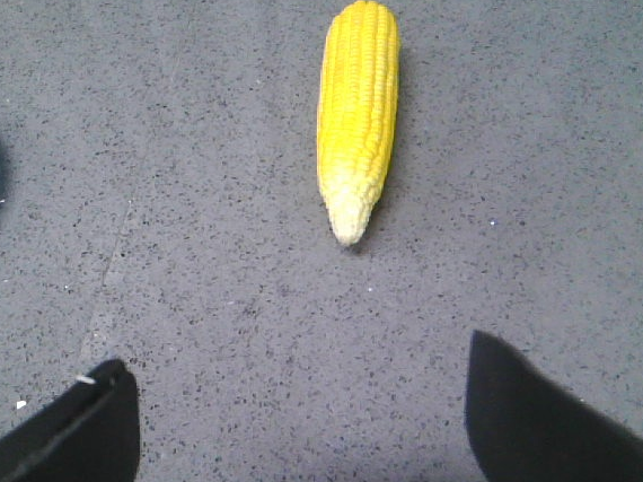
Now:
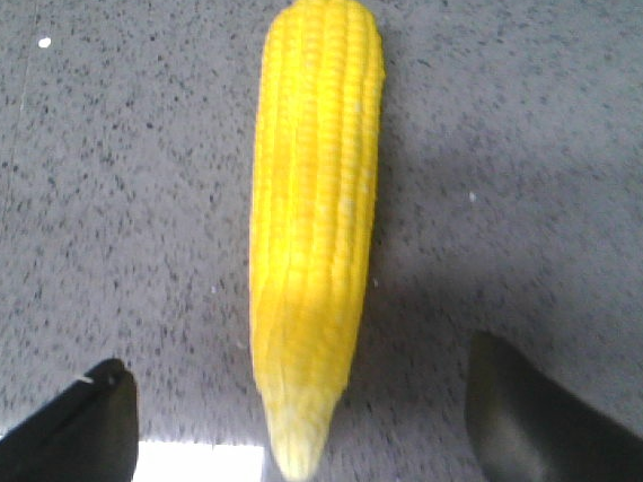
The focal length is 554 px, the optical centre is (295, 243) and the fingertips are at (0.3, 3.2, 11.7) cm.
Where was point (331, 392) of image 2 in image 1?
[372, 181]
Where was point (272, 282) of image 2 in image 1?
[333, 122]
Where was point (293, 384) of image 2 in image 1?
[347, 172]
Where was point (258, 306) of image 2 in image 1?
[324, 139]
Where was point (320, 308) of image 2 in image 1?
[365, 131]
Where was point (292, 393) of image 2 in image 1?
[347, 177]
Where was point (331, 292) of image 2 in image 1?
[371, 125]
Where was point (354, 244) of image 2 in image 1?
[385, 106]
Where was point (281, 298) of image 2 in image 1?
[339, 127]
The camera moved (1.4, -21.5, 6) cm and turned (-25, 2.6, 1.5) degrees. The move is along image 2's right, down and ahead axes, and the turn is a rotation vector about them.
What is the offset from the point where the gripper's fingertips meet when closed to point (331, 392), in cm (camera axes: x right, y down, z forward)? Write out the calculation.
In image 1: (372, 181)
Lens distortion: small
With the camera's turn undone = (372, 181) rotated by (25, -2.6, -1.5) degrees = (351, -96)
Parallax in y = -96 - 392 = -488 px
Pixels from centre = -96 - 243 = -339 px
Depth = (focal length * move down - pixels from centre * move ahead) / parallax = (554 * (-21.5) - (-339) * 6) / (-488) = (-11911 - (-2034)) / (-488) = -9877 / (-488) = 20.2 cm
Right of the camera = (x - centre x) * depth / focal length = (331 - 295) * 20.2 / 554 = 1.3 cm
Down from the camera = (y - centre y) * depth / focal length = (392 - 243) * 20.2 / 554 = 5.4 cm
Offset = (right, down, depth) - fingertips = (1.3, 5.4, 20.2) - (0.3, 3.2, 11.7) = (1.0, 2.2, 8.5) cm
Between the fingers? no
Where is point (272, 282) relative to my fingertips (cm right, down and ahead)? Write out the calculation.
In image 1: (333, 122)
Lens distortion: small
With the camera's turn undone = (333, 122) rotated by (25, -2.6, -1.5) degrees = (306, -180)
Parallax in y = -180 - 282 = -462 px
Pixels from centre = -180 - 243 = -423 px
Depth = (focal length * move down - pixels from centre * move ahead) / parallax = (554 * (-21.5) - (-423) * 6) / (-462) = (-11911 - (-2538)) / (-462) = -9373 / (-462) = 20.3 cm
Right of the camera = (x - centre x) * depth / focal length = (272 - 295) * 20.3 / 554 = -0.8 cm
Down from the camera = (y - centre y) * depth / focal length = (282 - 243) * 20.3 / 554 = 1.4 cm
Offset = (right, down, depth) - fingertips = (-0.8, 1.4, 20.3) - (0.3, 3.2, 11.7) = (-1.1, -1.8, 8.6) cm
Between the fingers? no
